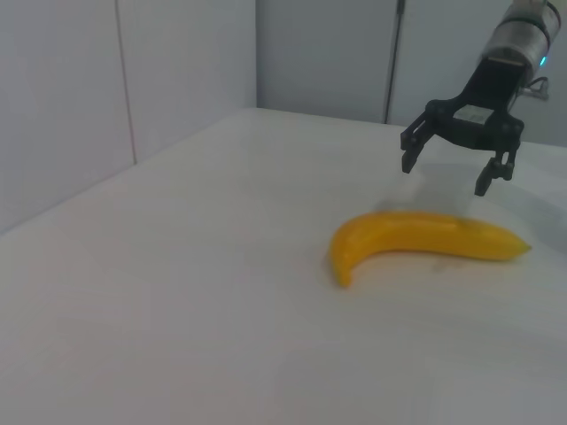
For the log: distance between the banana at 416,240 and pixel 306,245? 10.1 cm.
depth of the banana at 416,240 48.6 cm.
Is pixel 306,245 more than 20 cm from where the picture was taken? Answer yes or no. Yes.
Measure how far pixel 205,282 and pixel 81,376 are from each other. 12.9 cm.
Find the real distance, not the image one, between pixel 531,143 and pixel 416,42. 22.3 cm.
